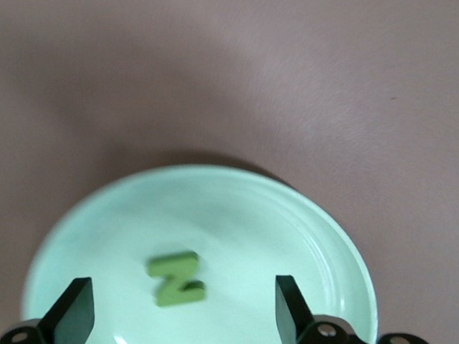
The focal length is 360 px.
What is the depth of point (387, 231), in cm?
21.1
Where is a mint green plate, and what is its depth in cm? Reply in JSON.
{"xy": [254, 231], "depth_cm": 20.7}
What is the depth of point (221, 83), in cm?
19.3
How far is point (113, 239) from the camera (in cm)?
20.8
